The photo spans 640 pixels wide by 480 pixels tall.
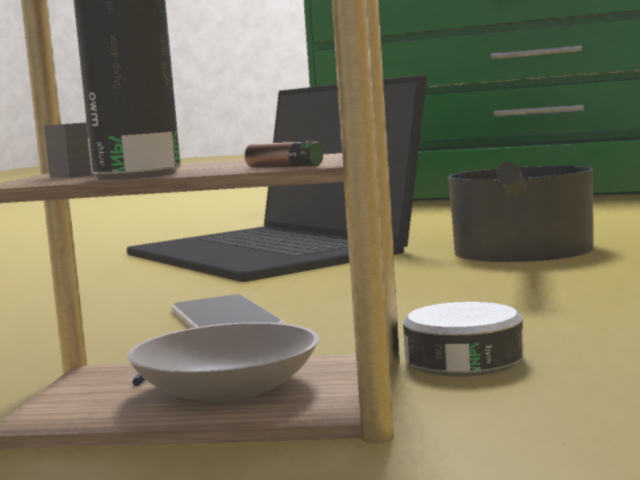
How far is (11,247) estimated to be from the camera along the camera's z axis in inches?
59.81

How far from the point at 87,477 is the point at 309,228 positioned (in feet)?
2.85

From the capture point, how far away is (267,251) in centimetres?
119.3

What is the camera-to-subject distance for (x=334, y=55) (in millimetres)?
1791

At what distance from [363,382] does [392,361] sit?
0.512 ft

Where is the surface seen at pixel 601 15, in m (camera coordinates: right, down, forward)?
(0.488, -0.389, 1.617)

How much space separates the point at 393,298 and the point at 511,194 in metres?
0.37

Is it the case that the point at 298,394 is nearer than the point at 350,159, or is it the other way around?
the point at 350,159

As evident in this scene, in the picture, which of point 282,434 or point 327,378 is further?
point 327,378

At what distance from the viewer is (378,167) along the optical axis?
0.65 m

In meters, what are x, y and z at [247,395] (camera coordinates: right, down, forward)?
(-0.045, 0.097, 0.584)

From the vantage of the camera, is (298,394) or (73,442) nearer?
(73,442)

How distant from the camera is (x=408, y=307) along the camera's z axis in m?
0.86

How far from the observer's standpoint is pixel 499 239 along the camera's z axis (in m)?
1.06

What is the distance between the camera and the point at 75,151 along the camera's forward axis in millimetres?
598

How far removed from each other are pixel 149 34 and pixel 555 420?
0.32 meters

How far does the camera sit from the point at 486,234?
1069mm
